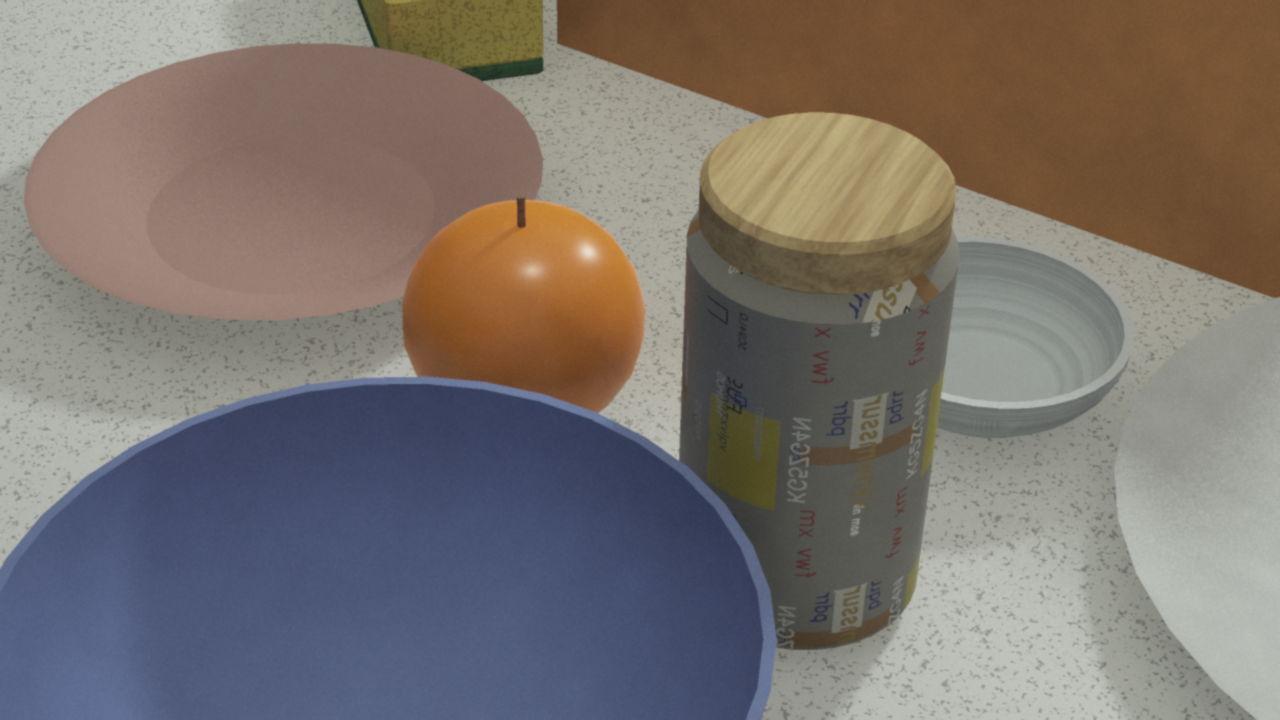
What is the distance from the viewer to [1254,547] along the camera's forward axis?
586 mm

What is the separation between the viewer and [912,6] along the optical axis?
0.720 m

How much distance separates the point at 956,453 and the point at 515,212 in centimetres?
15.1

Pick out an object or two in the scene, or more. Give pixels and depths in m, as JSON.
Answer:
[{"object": "jar", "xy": [820, 359], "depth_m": 0.496}]

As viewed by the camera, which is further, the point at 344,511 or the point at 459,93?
the point at 459,93

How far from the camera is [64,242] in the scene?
678 mm

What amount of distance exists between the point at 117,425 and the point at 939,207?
274 millimetres

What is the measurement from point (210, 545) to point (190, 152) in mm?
244

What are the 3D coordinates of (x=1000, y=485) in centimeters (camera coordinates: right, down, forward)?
(10.6, 3.7, 61.9)

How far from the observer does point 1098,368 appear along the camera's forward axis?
643 mm

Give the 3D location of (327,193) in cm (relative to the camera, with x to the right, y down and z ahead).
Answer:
(-10.9, -5.8, 73.0)

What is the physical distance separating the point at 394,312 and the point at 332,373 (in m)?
0.037

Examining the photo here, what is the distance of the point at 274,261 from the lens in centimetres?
69.7

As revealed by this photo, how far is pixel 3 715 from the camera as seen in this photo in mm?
472

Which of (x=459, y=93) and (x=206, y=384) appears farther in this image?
(x=459, y=93)

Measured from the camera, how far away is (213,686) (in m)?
0.533

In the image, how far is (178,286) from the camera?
26.63 inches

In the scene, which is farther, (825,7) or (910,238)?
(825,7)
